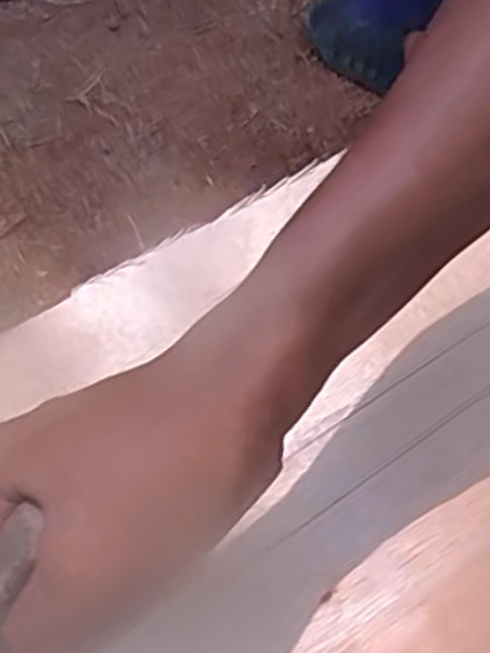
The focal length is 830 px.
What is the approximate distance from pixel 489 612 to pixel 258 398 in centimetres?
19.4

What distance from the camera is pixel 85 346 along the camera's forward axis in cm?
45.0

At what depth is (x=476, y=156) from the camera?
10.74 inches

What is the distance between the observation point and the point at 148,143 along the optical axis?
798 mm

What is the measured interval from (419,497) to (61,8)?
28.37 inches

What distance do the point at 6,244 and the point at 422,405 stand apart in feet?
1.440

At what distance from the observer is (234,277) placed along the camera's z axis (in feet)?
1.564

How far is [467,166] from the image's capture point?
27.3 cm

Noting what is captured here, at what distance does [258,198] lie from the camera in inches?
19.77

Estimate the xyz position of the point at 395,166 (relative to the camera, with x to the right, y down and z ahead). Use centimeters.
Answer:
(5.1, -5.4, 27.8)

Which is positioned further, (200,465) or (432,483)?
(432,483)

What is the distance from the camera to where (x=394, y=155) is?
11.01 inches

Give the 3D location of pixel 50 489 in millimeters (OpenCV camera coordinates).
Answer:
(-55, 46, 244)

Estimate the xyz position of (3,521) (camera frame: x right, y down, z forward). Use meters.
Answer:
(-0.071, 0.057, 0.255)

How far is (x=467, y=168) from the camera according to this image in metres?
0.274

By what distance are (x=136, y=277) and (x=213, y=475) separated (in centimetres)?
24.3

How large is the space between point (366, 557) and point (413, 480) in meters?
0.046

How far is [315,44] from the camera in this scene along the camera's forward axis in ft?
2.898

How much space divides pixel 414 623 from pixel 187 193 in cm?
48.2
